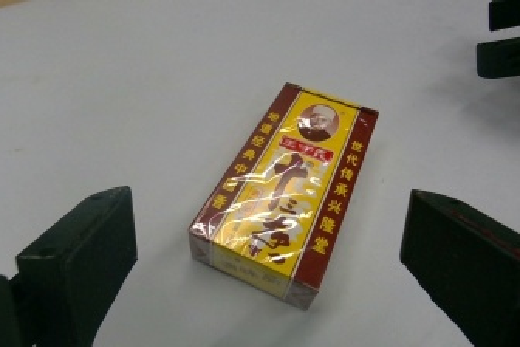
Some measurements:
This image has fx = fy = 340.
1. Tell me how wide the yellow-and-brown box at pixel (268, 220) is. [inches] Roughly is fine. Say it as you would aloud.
Two inches
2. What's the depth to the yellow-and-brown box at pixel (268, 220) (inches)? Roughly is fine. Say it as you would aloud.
Six inches
